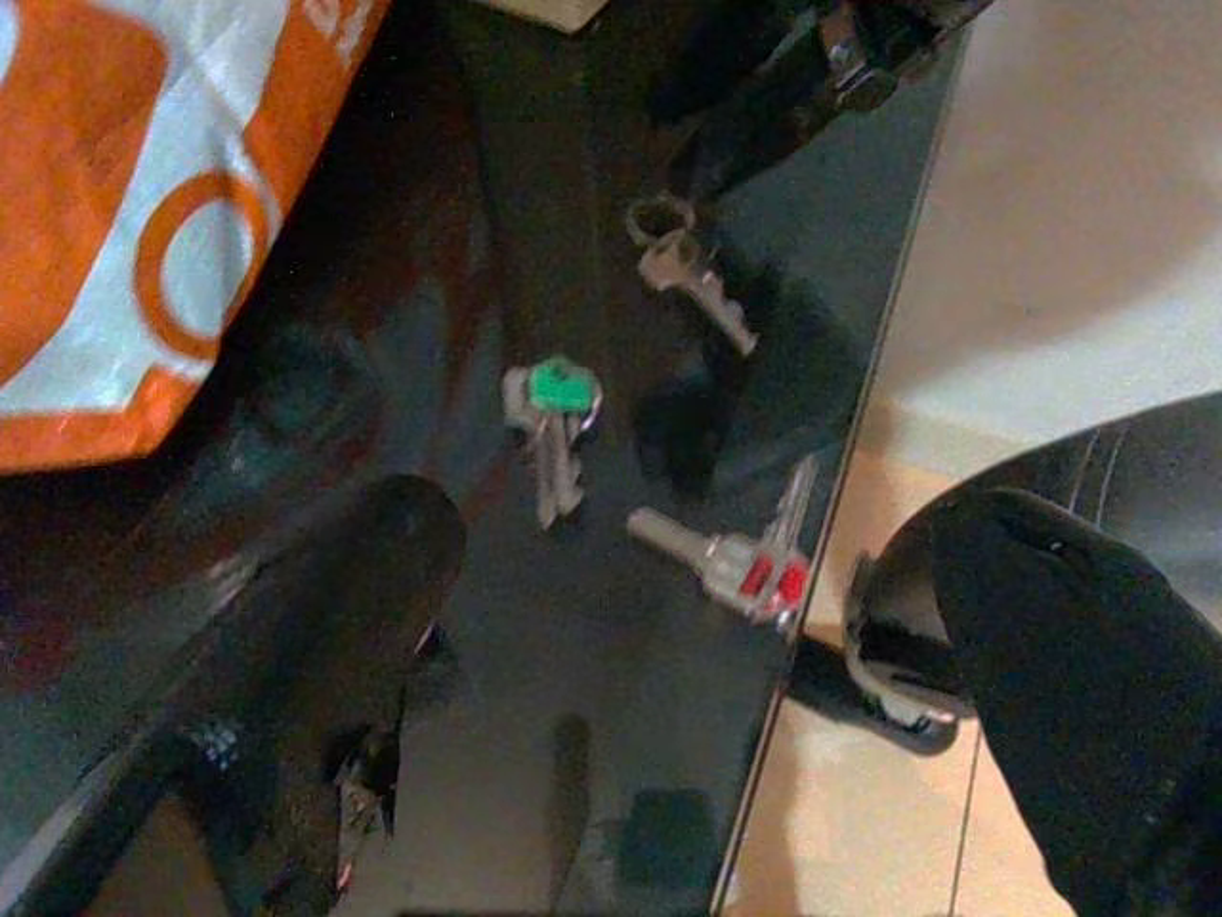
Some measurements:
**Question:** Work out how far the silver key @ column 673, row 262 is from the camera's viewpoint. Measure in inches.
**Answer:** 10.7 inches

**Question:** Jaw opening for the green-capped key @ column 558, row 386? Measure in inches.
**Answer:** 0.9 inches

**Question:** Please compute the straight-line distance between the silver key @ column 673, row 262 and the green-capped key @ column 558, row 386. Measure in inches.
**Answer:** 2.6 inches

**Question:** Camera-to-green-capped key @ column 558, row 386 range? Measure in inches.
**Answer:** 9.7 inches

